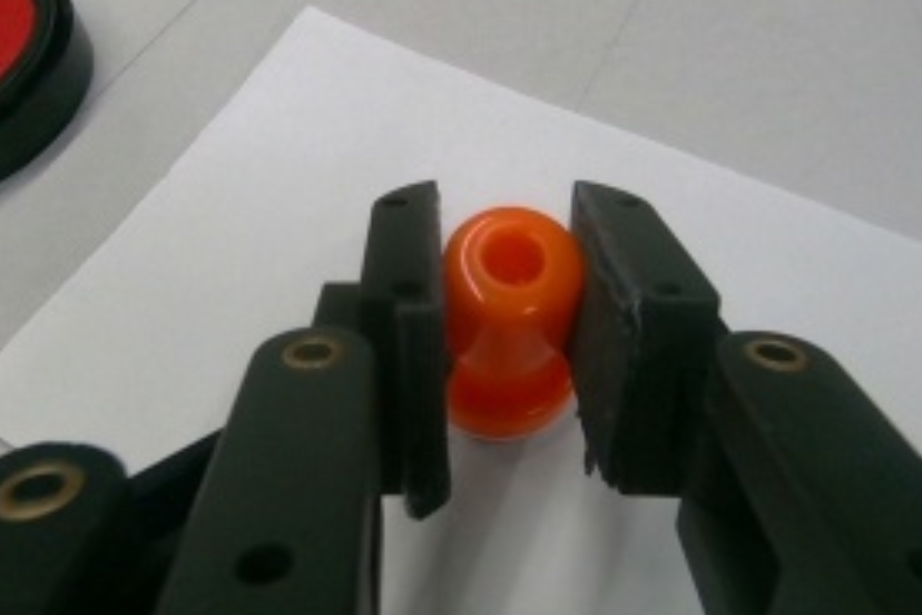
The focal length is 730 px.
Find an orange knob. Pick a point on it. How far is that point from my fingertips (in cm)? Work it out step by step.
Where the fingertips would meet: pixel (486, 286), depth ≈ 10.8 cm
Orange knob: pixel (509, 255), depth ≈ 10.5 cm
Ahead = object depth - fingertip depth = 10.5 - 10.8 = -0.3 cm
Right of the fingertips ≈ 0.3 cm
Down from the fingertips ≈ -0.4 cm
Distance = sqrt(ahead^2 + right^2 + down^2) = sqrt((-0.3)^2 + 0.3^2 + (-0.4)^2) = 0.6 cm
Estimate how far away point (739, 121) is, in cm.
14.7
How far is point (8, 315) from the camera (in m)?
0.124
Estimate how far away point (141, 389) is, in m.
0.117
